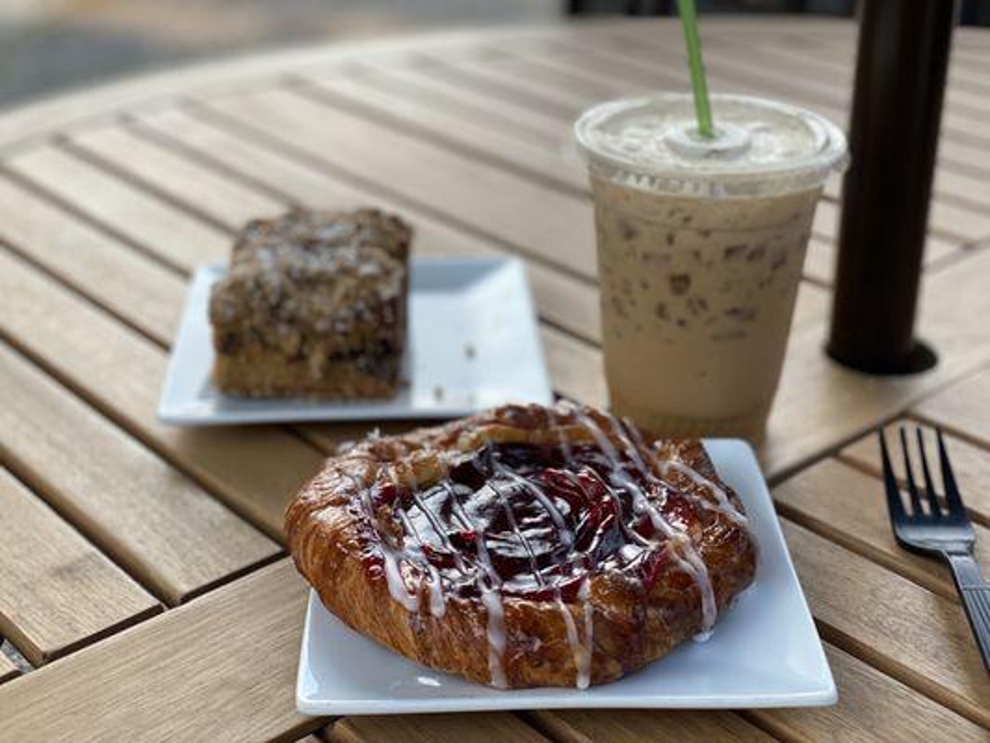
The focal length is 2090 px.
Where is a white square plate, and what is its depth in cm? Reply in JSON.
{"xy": [686, 677], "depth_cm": 59.0}
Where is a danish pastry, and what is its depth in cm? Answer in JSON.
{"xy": [524, 545], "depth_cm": 60.7}
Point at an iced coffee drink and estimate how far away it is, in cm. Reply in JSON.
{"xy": [703, 255], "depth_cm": 70.3}
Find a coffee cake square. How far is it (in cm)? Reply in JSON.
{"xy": [314, 307], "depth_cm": 76.4}
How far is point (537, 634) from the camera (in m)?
0.58
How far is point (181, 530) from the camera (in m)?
0.68
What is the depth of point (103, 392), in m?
0.77
